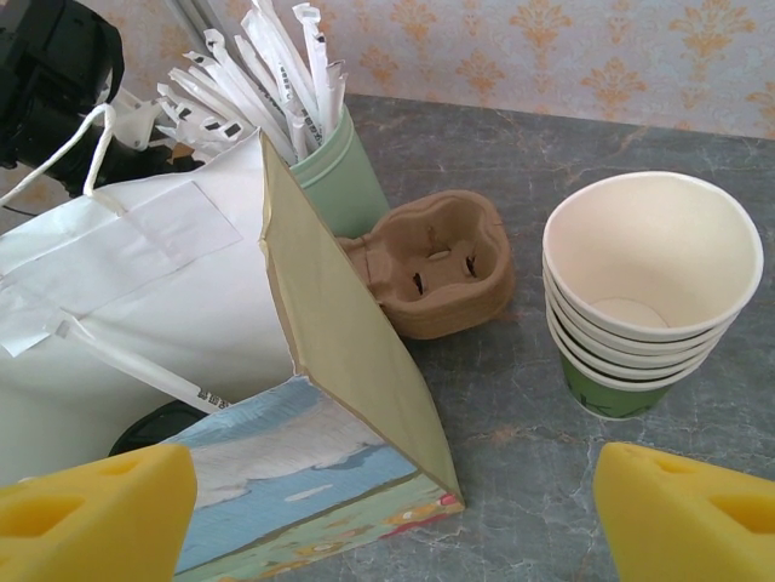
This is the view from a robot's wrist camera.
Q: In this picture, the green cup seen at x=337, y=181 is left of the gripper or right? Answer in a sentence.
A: With the gripper as reference, the green cup seen at x=337, y=181 sits to the left.
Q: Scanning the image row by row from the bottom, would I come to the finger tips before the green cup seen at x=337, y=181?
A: Yes.
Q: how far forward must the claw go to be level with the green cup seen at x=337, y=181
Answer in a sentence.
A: Only counting the approach direction, the green cup seen at x=337, y=181 is forward of the fingertip plane by 30.5 cm.
